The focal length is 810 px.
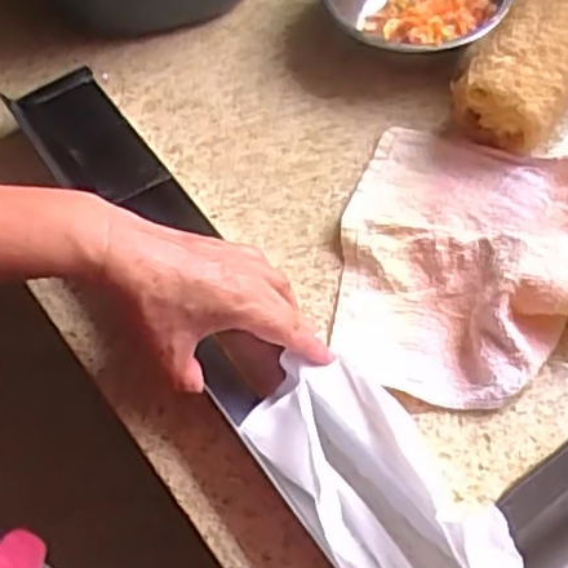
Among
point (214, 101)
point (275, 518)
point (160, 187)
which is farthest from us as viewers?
point (214, 101)

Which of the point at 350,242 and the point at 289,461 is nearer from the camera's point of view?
the point at 289,461

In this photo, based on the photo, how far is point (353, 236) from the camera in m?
0.580

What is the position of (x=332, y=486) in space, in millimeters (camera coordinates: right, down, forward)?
(29, 122, 483)

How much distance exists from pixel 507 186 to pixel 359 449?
0.242 m

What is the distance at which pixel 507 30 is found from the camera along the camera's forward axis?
591 millimetres

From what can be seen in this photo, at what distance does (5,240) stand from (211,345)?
0.170m

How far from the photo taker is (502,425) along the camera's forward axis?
1.650 ft

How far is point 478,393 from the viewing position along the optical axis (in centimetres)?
50.9

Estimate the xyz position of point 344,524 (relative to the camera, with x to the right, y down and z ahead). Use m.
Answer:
(0.035, 0.142, 0.470)

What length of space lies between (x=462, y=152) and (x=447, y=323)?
0.490ft

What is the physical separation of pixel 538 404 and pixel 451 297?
94mm

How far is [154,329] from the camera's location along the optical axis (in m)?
0.458

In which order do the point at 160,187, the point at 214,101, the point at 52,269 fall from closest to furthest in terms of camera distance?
1. the point at 52,269
2. the point at 160,187
3. the point at 214,101

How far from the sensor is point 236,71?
0.692m

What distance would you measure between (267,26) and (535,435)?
16.49 inches

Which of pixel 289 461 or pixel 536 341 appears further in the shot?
pixel 536 341

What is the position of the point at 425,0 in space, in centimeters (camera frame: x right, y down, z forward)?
(11.6, -23.0, 68.1)

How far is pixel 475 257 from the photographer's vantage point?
1.800 ft

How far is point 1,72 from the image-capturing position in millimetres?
704

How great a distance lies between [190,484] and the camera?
498mm

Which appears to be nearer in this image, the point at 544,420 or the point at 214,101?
the point at 544,420

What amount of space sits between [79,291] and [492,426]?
11.65 inches
